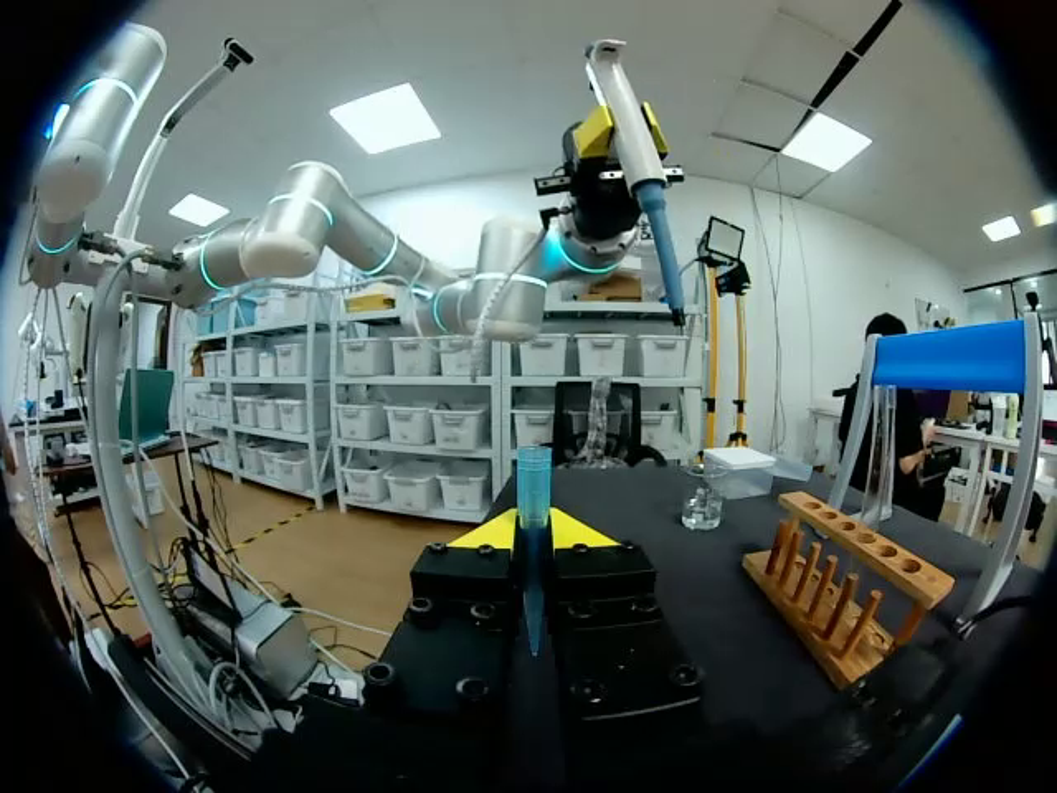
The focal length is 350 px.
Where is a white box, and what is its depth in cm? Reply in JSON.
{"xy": [600, 347], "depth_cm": 187.6}
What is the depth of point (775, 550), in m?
0.254
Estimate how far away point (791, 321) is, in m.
2.193
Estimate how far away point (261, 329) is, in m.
2.145
